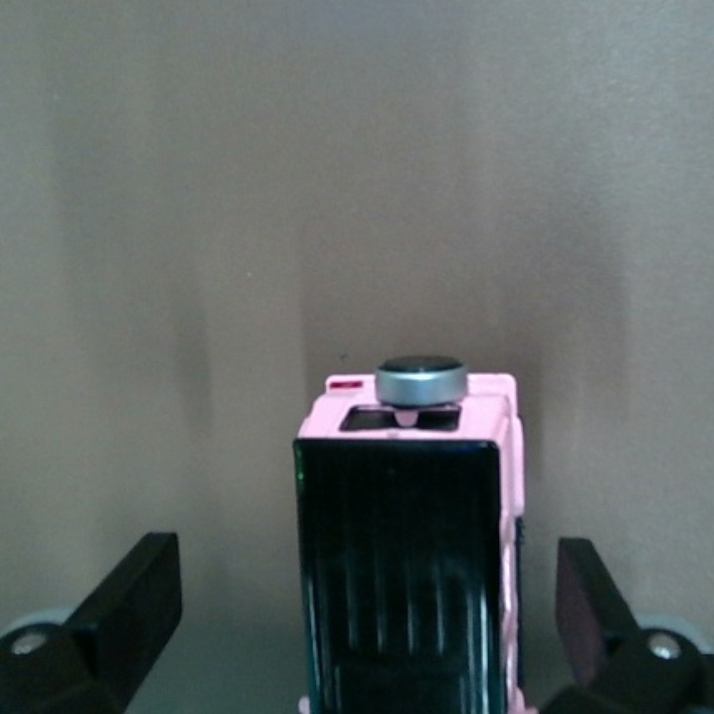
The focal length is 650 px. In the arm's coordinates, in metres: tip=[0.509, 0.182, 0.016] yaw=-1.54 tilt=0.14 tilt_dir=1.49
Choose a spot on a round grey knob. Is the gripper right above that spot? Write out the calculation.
Round grey knob: at (410, 381)
Spot straight below the gripper: (374, 551)
Offset right in the picture ≈ 0.014 m
Offset up in the picture ≈ 0.049 m
Picture right, in the arm's axes = (cos(yaw), sin(yaw)) = (cos(-1.54), sin(-1.54)) = (0.031, -1.000)
Picture up, in the arm's axes = (-sin(yaw), cos(yaw)) = (1.000, 0.031)
Move = offset right * picture right + offset up * picture up = 0.014 * (0.031, -1.000) + 0.049 * (1.000, 0.031) = (0.049, -0.012) m
New position = tip + move = (0.509, 0.182) + (0.049, -0.012) = (0.558, 0.170) m
Length of the move = sqrt(0.049^2 + (-0.012)^2) = 0.050 m
Lined up (within 0.02 m)? 0.050 >= 0.02, so no
